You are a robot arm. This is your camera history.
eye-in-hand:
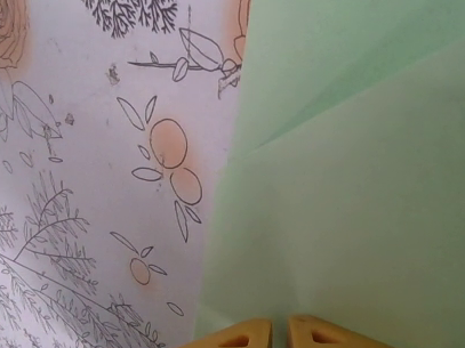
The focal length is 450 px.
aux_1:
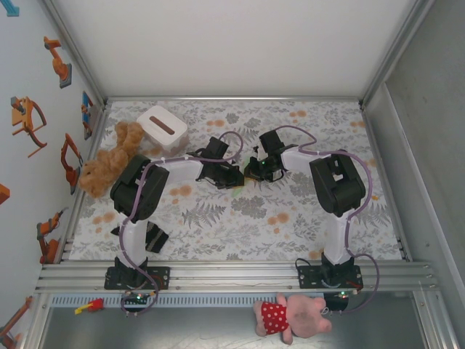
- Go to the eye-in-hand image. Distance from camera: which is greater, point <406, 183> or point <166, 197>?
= point <166, 197>
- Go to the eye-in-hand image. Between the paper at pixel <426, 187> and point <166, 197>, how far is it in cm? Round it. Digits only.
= 6
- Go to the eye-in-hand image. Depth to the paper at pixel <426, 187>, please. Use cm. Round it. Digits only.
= 7
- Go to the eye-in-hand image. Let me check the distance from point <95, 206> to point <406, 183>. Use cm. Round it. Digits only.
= 9
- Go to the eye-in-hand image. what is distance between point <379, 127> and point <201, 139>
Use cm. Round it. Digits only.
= 4
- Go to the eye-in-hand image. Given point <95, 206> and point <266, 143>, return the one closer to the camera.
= point <266, 143>
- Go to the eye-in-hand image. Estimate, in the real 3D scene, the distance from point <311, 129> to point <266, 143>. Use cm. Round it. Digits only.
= 1
